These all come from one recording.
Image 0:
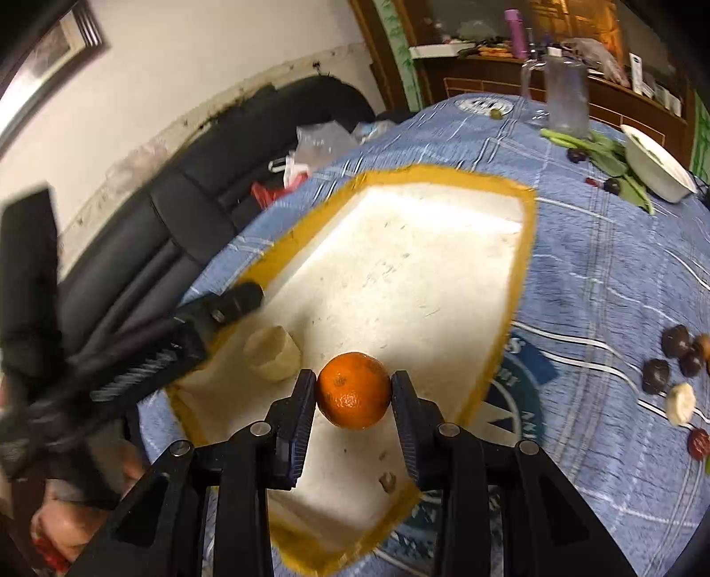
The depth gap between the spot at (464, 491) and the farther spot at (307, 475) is 9 cm.
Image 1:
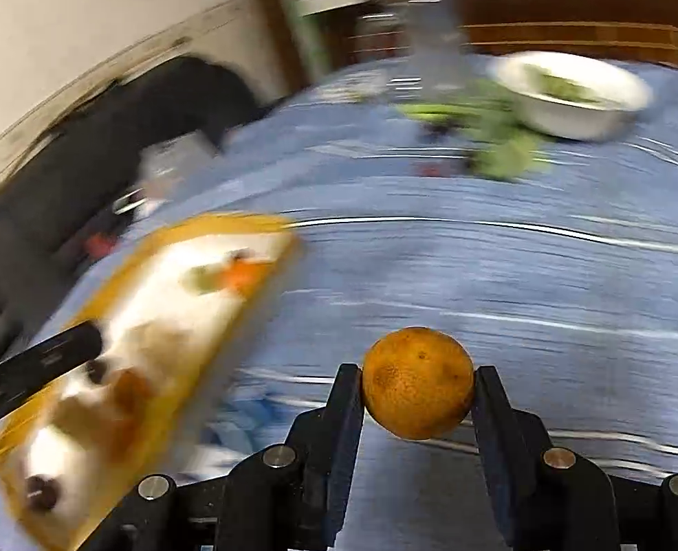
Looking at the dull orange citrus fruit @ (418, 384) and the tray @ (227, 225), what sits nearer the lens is the dull orange citrus fruit.
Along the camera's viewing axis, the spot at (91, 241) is 76 cm out.
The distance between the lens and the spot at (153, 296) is 38 cm.
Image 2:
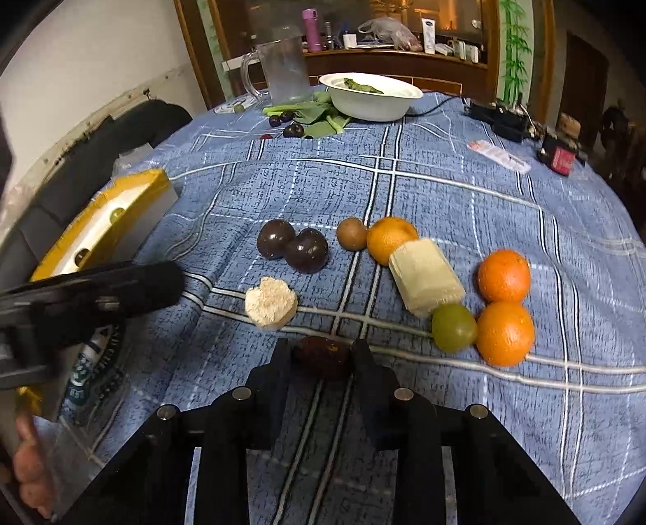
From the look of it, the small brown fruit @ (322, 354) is 11 cm from the camera.
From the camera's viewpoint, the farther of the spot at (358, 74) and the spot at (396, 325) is the spot at (358, 74).
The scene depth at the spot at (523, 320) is 9 cm.
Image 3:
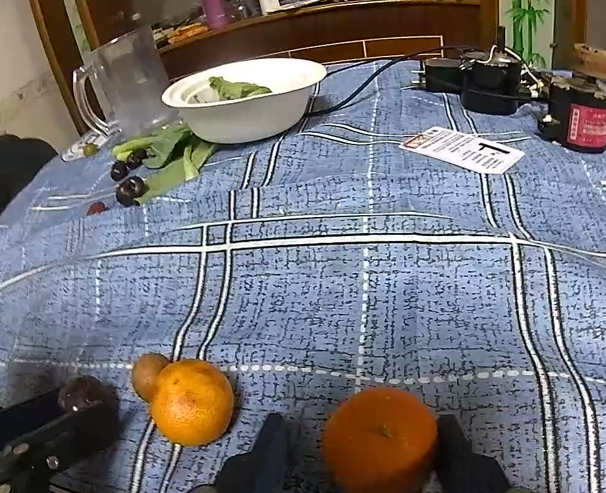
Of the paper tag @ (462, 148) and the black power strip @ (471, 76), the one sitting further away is the black power strip.
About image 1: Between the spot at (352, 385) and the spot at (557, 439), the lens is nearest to the spot at (352, 385).
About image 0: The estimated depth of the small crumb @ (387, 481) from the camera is 13 cm.
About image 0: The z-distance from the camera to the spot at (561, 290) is 16 cm.
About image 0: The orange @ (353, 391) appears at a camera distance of 11 cm.
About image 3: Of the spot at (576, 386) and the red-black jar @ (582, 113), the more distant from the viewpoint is the red-black jar @ (582, 113).
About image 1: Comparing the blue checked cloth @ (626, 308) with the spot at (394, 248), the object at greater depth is the spot at (394, 248).
